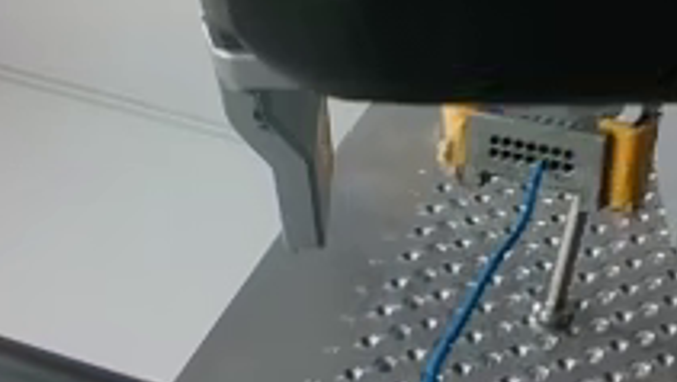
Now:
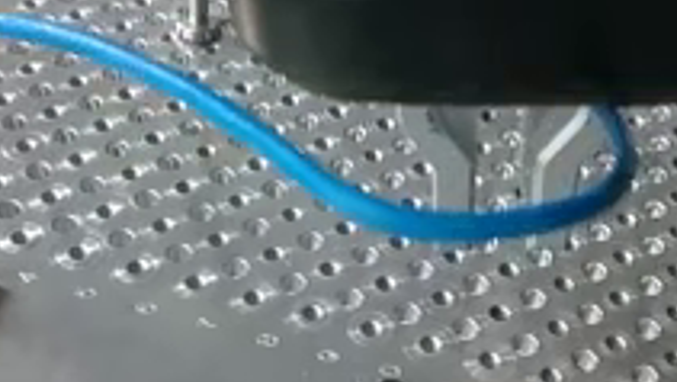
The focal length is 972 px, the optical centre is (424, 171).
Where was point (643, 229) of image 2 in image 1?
out of view
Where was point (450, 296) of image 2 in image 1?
out of view
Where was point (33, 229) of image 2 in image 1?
out of view
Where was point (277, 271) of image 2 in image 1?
out of view
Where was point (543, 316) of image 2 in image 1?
out of view
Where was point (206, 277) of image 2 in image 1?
out of view
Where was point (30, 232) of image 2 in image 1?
out of view
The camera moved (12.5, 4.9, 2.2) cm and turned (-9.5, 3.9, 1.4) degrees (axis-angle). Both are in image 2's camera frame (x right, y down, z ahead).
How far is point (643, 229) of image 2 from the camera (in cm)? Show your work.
Same point in image 1: out of view, so can't triangulate
Depth ≈ 36.9 cm
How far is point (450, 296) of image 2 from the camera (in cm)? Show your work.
Same point in image 1: out of view, so can't triangulate
Depth ≈ 33.4 cm
